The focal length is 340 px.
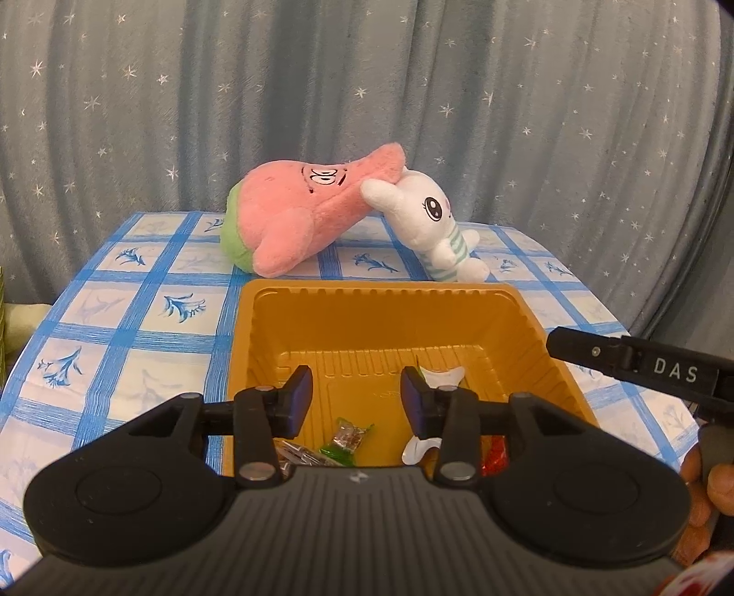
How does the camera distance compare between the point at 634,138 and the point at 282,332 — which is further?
the point at 634,138

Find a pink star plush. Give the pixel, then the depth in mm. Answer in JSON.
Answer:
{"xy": [303, 216], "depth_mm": 359}

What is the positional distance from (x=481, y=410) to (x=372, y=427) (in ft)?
0.618

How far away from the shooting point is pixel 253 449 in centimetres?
6.7

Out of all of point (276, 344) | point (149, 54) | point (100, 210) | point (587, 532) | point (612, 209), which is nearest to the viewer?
point (587, 532)

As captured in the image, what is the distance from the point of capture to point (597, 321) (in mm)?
425

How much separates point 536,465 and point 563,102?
0.800m

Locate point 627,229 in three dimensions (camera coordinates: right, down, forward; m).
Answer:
(0.844, -0.189, 0.814)

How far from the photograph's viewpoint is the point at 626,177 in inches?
28.87

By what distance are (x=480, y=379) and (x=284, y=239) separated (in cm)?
24.1

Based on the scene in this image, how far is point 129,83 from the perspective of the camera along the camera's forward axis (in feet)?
1.352

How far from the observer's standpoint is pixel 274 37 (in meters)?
0.449

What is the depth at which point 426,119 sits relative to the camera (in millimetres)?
564

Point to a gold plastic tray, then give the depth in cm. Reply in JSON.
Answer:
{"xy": [367, 317], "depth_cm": 31.0}

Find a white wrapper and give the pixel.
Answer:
[441,378]

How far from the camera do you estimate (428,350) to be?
13.27 inches

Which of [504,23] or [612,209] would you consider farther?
[612,209]

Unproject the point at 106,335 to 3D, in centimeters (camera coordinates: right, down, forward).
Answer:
(-26.4, 4.8, 28.5)

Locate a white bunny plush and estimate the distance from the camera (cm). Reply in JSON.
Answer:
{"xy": [436, 225], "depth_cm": 37.7}

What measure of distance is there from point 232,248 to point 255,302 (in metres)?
0.139

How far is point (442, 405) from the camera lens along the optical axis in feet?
0.329

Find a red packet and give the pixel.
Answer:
(496,459)

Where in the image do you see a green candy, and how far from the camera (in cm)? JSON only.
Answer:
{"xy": [347, 440], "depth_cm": 23.5}
